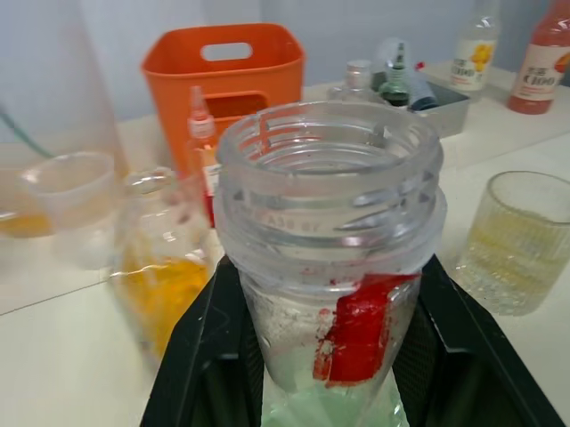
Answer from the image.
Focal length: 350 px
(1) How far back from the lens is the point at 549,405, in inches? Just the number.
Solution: 2.1
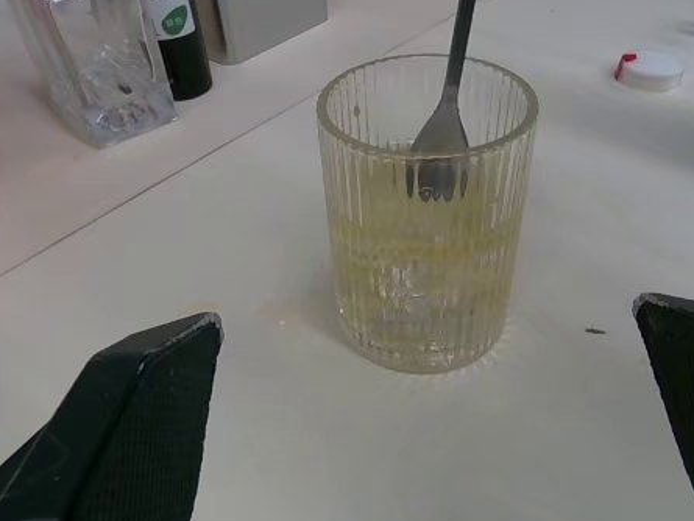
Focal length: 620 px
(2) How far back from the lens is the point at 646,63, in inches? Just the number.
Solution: 14.8
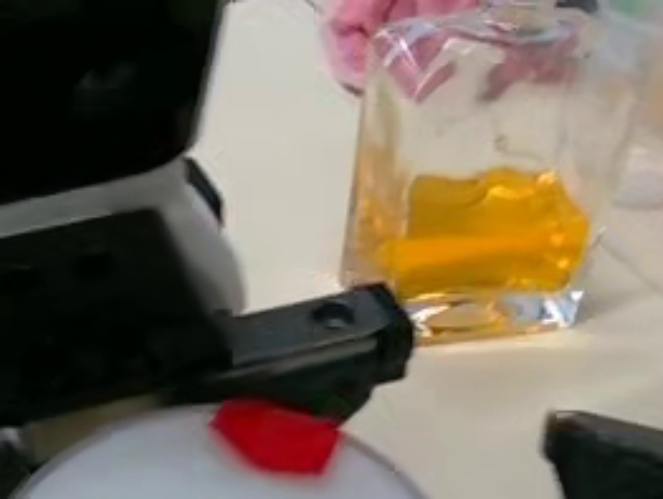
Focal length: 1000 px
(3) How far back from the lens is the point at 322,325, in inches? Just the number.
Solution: 5.3
